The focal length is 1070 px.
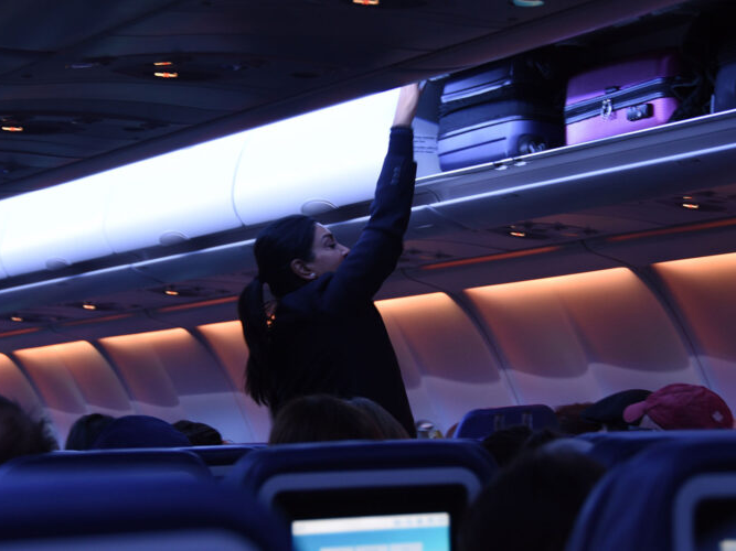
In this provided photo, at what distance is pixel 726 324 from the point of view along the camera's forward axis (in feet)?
31.0

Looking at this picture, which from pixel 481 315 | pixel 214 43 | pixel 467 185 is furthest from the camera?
pixel 481 315

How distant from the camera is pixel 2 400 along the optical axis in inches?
90.8

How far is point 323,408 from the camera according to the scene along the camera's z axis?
7.64 feet

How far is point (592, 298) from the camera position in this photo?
10.6m

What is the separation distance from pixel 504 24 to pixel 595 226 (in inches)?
193

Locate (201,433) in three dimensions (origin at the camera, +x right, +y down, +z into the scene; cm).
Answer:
(-95, 91, 614)

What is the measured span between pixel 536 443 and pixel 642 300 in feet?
27.1

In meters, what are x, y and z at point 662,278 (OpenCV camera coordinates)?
(2.69, 0.03, 9.82)

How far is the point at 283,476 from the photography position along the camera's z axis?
1.72 metres

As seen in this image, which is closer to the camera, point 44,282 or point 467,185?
point 467,185

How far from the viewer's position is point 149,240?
35.5 ft

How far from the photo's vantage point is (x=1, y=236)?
1308 centimetres

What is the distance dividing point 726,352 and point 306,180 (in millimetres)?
3987

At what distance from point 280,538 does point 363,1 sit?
309 cm

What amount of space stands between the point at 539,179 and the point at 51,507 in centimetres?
686

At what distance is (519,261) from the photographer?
33.9 feet

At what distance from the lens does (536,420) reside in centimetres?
545

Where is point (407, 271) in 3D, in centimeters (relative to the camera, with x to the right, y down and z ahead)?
(41, -4, 1121)

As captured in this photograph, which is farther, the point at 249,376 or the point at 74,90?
the point at 74,90

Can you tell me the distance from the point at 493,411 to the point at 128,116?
7.57ft

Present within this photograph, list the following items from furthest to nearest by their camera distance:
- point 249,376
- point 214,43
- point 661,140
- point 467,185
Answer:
point 467,185, point 661,140, point 214,43, point 249,376

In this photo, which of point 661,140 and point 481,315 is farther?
point 481,315
